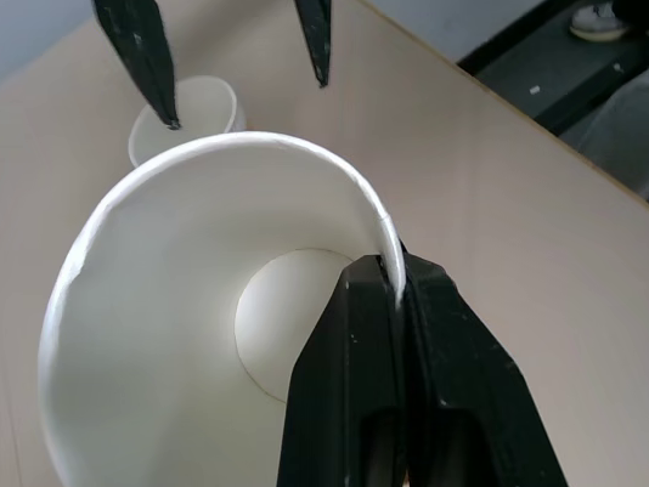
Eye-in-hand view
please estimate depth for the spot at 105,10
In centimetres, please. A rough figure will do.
14 cm
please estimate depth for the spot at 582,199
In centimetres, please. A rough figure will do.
25 cm
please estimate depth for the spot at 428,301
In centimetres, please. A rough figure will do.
7 cm
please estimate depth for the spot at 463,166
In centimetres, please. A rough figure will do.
28 cm
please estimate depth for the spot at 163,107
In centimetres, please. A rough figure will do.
15 cm
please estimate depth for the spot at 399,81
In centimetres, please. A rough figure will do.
33 cm
